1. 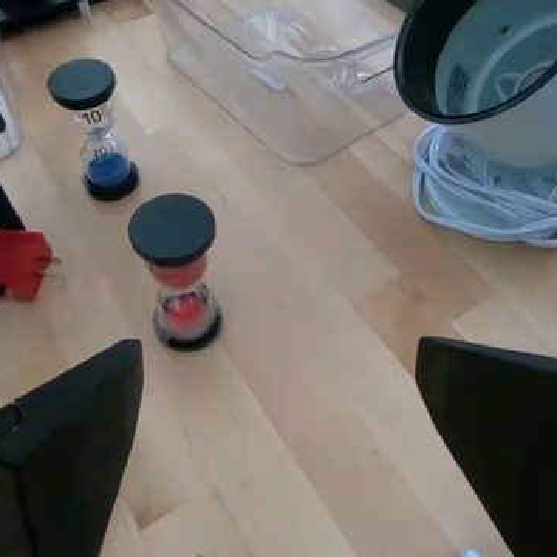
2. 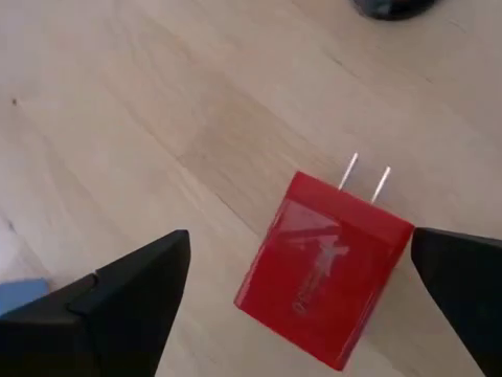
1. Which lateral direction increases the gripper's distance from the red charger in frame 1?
right
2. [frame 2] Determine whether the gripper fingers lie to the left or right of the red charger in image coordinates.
left
